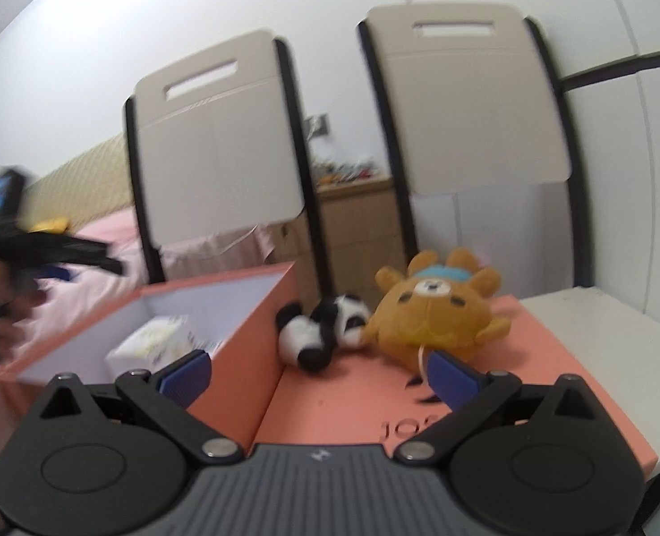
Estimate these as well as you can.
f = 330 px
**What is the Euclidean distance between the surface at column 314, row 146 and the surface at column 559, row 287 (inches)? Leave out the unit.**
40.4

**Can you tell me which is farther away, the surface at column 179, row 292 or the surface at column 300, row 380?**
surface at column 179, row 292

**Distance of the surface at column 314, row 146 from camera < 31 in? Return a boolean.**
false

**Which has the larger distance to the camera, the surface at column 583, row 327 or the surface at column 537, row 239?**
surface at column 537, row 239

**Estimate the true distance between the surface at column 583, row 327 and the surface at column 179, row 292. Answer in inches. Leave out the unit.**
24.5

